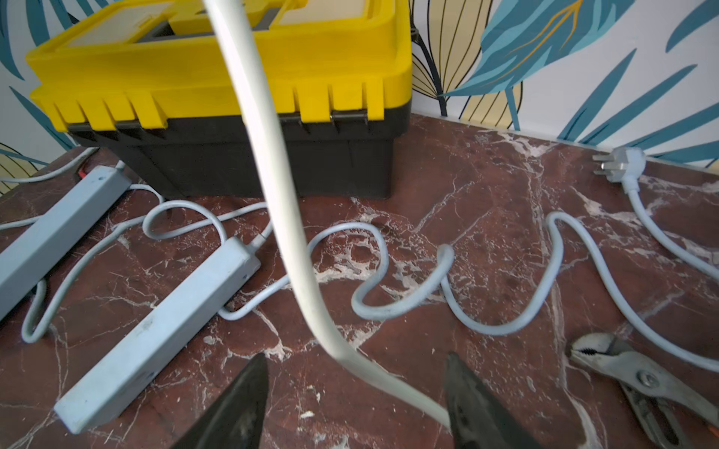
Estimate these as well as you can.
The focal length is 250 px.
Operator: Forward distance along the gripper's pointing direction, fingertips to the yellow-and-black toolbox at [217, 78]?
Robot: 16.8 centimeters
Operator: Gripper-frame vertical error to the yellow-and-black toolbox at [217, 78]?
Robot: up 9.3 centimeters
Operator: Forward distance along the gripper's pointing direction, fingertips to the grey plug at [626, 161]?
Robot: 21.2 centimeters
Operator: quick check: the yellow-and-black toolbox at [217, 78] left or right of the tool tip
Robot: left
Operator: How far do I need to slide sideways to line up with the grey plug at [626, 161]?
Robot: right 29.6 centimeters
